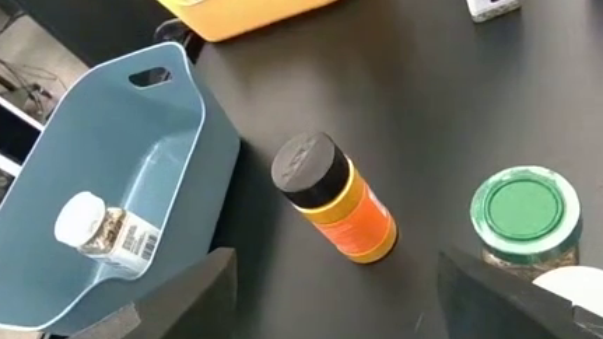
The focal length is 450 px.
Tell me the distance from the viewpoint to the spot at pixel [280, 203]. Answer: Approximately 42.1 centimetres.
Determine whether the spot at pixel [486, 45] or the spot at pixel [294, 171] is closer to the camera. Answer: The spot at pixel [294, 171] is closest.
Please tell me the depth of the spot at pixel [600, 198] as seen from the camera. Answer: 28.9 centimetres or so.
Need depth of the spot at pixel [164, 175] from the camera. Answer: That's 52.8 centimetres.
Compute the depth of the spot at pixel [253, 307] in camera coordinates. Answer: Approximately 37.4 centimetres.
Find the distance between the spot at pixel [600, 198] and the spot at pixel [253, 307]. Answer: Roughly 26.5 centimetres in a straight line.
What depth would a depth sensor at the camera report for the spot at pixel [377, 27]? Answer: Estimated at 48.9 centimetres.
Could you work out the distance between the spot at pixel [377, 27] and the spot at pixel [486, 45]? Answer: approx 12.6 centimetres
